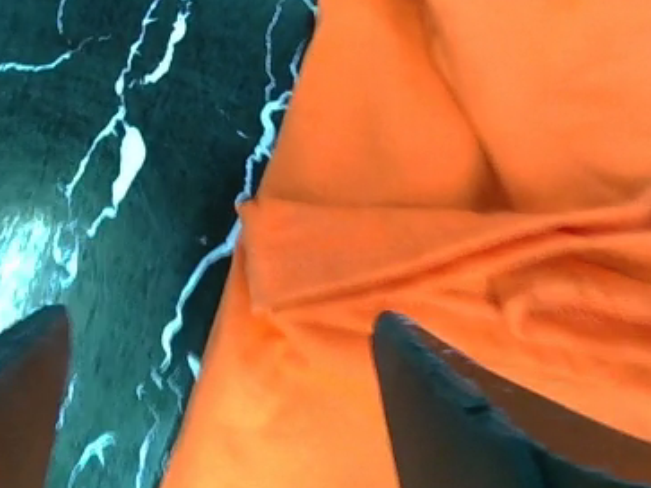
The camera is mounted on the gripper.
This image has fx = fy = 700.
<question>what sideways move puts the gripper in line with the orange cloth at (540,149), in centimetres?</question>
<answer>Right: 9.8 cm</answer>
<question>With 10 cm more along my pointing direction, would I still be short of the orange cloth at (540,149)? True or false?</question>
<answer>False</answer>
